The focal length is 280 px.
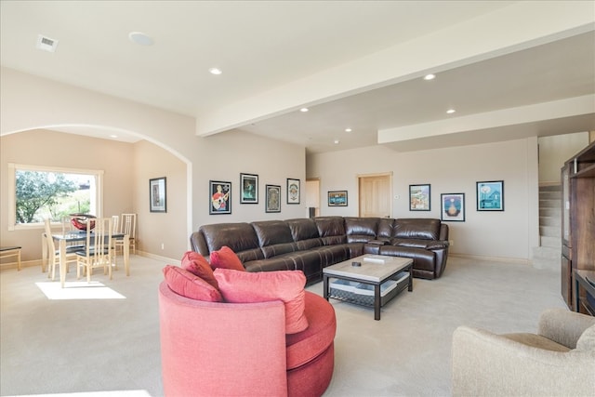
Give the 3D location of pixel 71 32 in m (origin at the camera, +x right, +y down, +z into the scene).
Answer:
(-2.07, -1.52, 2.57)

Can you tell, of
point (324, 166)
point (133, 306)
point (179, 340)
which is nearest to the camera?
point (179, 340)

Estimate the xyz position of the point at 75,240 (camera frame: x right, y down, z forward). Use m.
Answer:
(-3.47, 0.65, 4.40)

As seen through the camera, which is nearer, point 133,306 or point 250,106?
point 133,306

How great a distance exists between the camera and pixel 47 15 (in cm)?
235

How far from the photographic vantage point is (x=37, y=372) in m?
2.08

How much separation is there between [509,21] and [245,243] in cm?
391

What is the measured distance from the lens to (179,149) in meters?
4.93

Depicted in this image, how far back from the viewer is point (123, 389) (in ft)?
6.17

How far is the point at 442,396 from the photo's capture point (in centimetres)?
180

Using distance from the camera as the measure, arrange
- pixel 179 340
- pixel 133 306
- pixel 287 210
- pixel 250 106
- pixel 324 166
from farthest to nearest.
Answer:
pixel 324 166 → pixel 287 210 → pixel 250 106 → pixel 133 306 → pixel 179 340

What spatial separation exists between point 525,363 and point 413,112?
4.40m

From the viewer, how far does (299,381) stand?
163 centimetres

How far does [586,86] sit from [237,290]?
5114 mm

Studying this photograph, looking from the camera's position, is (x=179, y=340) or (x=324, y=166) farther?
(x=324, y=166)

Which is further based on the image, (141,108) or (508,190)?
(508,190)

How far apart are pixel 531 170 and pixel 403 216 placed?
2.72m

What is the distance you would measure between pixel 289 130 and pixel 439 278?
4.04 meters

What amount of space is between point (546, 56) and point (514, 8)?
1.15 metres

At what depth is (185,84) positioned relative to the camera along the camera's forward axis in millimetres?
3734

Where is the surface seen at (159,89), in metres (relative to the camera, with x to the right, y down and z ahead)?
(-1.91, -1.50, 3.89)

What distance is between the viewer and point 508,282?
4.38m

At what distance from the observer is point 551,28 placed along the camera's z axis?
215 cm
